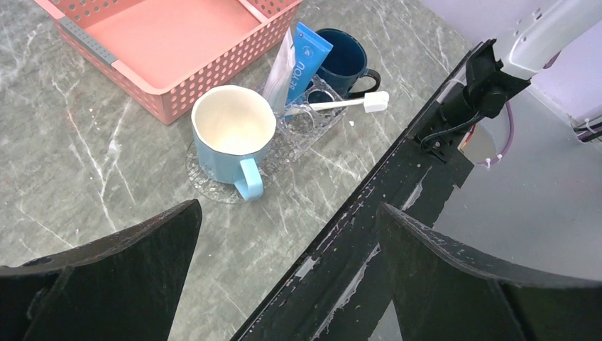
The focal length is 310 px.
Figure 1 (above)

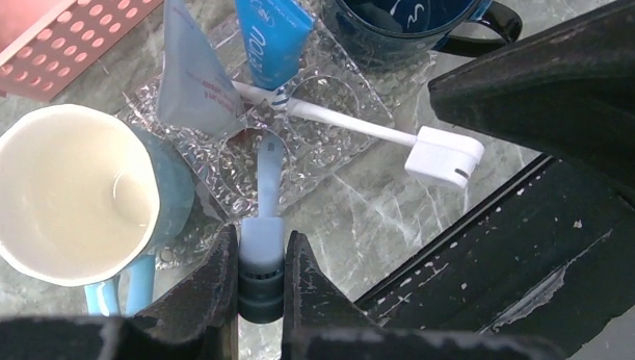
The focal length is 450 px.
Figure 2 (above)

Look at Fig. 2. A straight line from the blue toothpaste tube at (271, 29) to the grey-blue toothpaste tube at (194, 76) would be 1.5 inches long.
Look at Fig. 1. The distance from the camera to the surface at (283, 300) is 14.1 inches.
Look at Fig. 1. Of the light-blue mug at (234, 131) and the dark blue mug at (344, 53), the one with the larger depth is the dark blue mug.
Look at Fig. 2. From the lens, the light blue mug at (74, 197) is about 9.4 inches away.
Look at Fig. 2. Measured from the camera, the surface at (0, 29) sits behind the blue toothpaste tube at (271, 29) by 4.6 inches.
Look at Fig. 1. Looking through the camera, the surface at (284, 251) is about 15.1 inches away.
